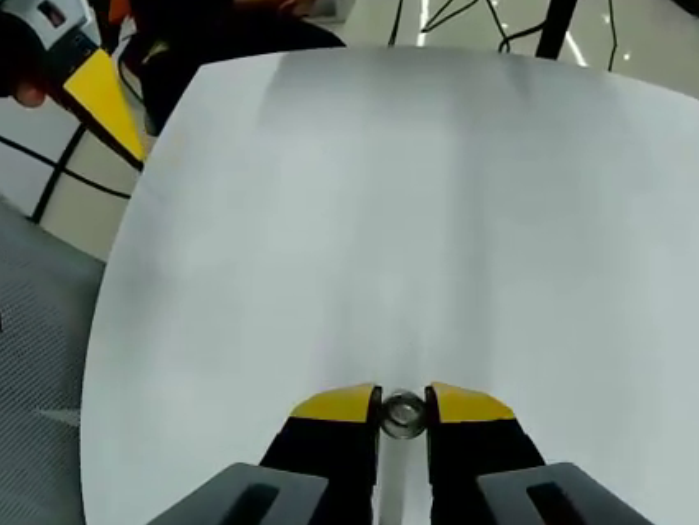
| distance between the small spring @ [402, 408] and the surface at [476, 25] | 82 inches. |
| range to the small spring @ [402, 408] | 5 inches. |
| distance between the surface at [615, 333] and the surface at [624, 27] | 112 inches. |
| depth of the surface at [497, 267] | 8 inches. |
| estimated depth of the surface at [615, 333] | 7 inches. |
| the surface at [624, 27] vs the surface at [629, 492] nearer | The surface at [629, 492]. |
| nearest to cam (the surface at [476, 25]|the surface at [477, 60]) | The surface at [477, 60]. |
| camera range to the surface at [372, 402] | 4 inches. |
